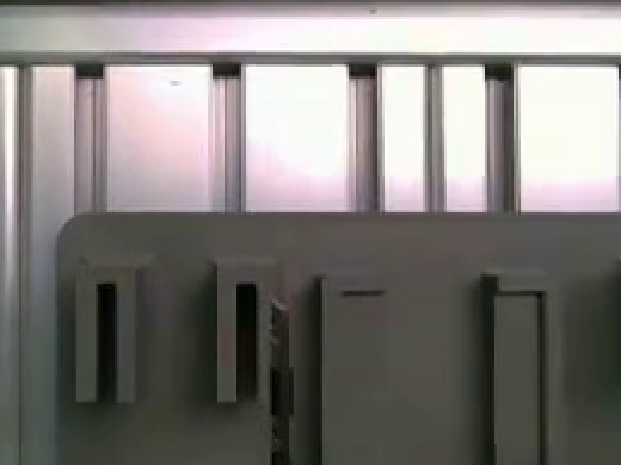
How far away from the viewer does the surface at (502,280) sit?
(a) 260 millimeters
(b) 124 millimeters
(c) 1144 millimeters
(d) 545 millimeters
(a)
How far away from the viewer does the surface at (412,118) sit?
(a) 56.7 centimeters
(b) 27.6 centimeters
(b)
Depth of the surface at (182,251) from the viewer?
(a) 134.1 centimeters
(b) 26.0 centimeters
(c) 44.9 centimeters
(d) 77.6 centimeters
(b)
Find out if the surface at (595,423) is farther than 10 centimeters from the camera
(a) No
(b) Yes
(b)
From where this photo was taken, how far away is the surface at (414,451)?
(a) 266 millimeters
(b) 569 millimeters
(a)
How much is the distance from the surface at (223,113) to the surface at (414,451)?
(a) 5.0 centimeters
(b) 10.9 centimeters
(b)
